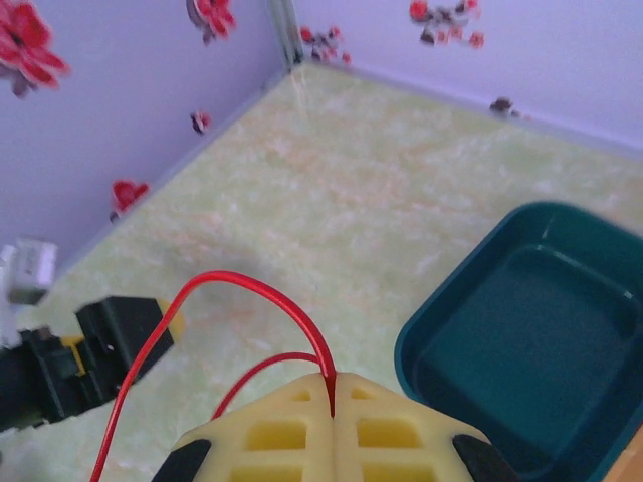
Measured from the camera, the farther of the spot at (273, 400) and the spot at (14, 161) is the spot at (14, 161).
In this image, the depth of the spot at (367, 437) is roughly seven centimetres.
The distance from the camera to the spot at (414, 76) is sixty-three centimetres.
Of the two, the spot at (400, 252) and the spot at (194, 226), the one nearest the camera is the spot at (400, 252).
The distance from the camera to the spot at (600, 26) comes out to forty-two centimetres.
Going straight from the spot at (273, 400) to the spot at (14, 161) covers fifty-eight centimetres.
